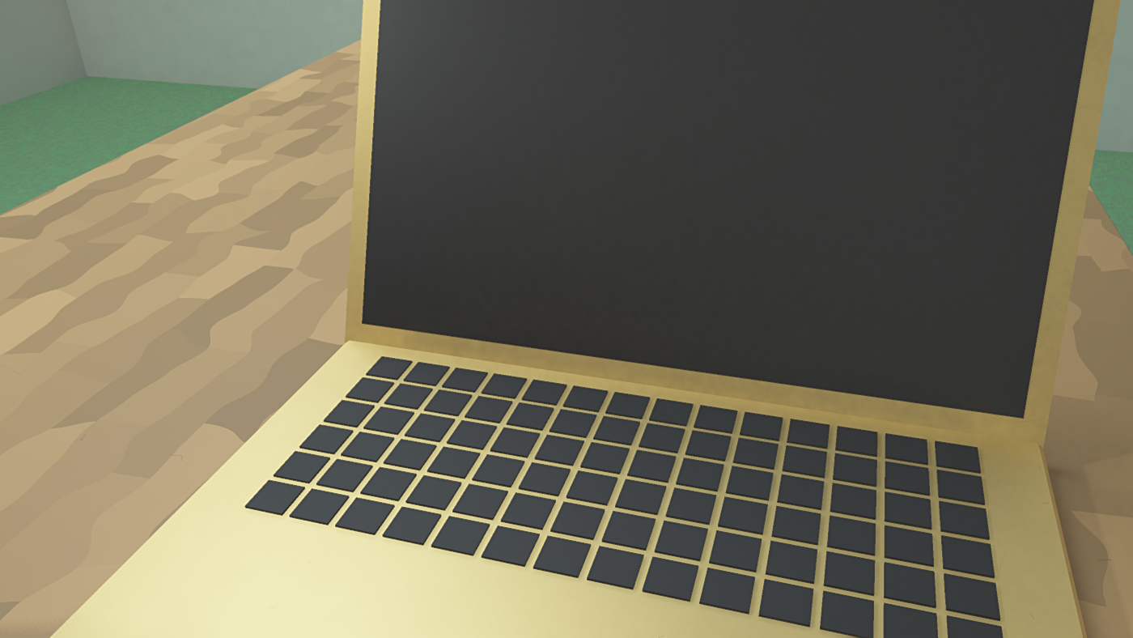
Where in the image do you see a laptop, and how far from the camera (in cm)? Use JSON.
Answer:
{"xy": [673, 335], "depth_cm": 40.4}

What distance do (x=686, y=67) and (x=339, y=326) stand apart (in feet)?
0.743

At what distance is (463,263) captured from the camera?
428mm

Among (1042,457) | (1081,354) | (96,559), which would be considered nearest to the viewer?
(96,559)

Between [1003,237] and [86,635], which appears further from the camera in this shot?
[1003,237]

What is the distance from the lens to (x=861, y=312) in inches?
14.98

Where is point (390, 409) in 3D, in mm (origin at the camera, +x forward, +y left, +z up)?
(396, 76, -39)

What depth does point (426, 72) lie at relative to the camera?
422 millimetres

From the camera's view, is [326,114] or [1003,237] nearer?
[1003,237]

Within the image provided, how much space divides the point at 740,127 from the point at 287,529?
0.788 feet

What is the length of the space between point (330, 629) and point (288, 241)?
344mm

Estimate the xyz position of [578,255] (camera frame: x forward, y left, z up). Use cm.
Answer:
(41.2, -0.5, 2.9)

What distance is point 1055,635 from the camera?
0.930ft

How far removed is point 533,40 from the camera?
1.332 ft

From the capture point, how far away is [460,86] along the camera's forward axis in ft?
1.372

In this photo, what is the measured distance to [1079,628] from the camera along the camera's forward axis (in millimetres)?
286

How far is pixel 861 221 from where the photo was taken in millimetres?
376

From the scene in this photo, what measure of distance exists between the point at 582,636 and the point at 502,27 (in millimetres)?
262
